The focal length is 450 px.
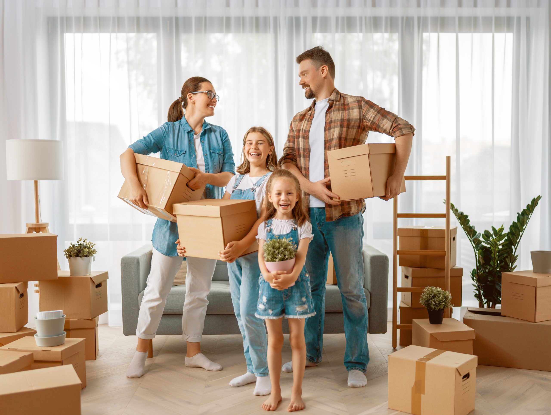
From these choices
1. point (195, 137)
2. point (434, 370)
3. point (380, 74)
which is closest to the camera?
point (434, 370)

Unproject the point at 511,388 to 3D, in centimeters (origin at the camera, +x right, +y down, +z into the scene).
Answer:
(117, 90, 221)

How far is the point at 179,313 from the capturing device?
8.88 ft

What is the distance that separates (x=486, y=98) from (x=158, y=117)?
2.60 meters

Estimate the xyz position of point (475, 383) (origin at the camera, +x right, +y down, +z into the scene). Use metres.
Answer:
(0.98, 0.86, 2.18)

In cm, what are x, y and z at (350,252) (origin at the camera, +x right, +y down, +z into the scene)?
(37, 22, 221)

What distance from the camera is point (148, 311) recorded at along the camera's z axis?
2.32 m

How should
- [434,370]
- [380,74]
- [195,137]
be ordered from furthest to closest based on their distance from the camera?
[380,74], [195,137], [434,370]

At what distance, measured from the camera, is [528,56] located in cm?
351

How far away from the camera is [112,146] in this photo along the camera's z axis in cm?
349

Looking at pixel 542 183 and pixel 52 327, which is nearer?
pixel 52 327

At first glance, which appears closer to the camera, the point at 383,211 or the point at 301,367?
the point at 301,367

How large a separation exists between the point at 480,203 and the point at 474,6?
156 centimetres

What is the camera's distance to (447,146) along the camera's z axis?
355 cm

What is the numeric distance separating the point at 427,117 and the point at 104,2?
269 cm

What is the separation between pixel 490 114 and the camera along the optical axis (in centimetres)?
353

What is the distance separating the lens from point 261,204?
211cm

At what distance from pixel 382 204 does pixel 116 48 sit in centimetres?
243

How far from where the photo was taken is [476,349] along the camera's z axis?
8.25 ft

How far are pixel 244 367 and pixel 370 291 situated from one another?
34.6 inches

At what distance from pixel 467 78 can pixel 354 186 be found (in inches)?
84.3

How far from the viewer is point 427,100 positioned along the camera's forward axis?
11.6 ft

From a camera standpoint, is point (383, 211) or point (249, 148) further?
point (383, 211)
